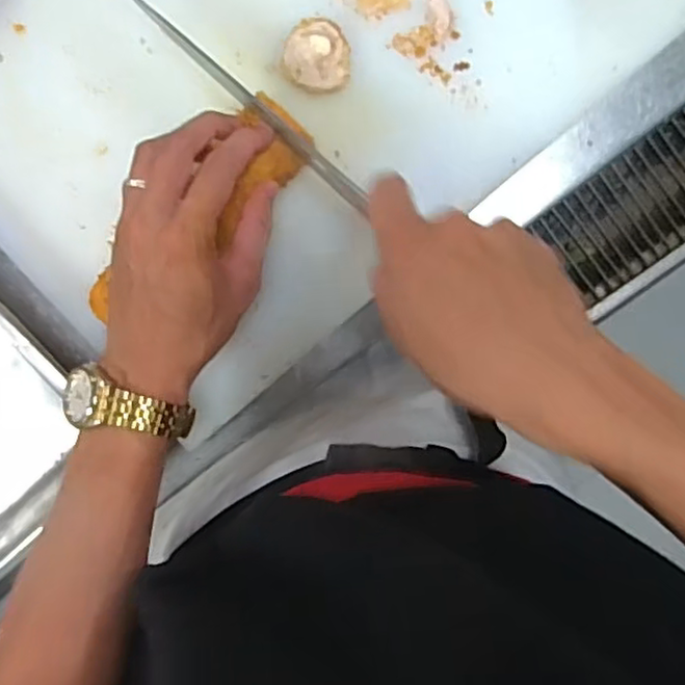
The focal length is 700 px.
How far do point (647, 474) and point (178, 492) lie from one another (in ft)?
1.054

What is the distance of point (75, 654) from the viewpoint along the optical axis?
0.351 meters

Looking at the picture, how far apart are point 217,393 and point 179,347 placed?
0.116m

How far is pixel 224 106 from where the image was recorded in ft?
1.455

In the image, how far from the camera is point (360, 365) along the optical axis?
557mm

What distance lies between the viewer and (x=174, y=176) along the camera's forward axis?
378 mm

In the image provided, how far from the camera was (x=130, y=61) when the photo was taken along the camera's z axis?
44.6 cm

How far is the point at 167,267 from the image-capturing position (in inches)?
14.33

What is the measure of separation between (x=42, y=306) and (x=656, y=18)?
17.78 inches

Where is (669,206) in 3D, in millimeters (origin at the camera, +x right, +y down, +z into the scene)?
(625, -269, 1375)

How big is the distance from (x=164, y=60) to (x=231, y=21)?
0.050 m

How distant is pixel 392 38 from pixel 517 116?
94 millimetres

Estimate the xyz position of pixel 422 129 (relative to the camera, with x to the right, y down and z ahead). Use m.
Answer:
(0.050, -0.140, 0.451)

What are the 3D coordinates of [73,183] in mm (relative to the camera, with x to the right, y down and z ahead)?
(-186, -110, 465)

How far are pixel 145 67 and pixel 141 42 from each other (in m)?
0.016

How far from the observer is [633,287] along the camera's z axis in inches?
54.46

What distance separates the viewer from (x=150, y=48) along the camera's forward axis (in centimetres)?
44.3

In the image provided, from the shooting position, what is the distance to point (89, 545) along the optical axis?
1.207ft
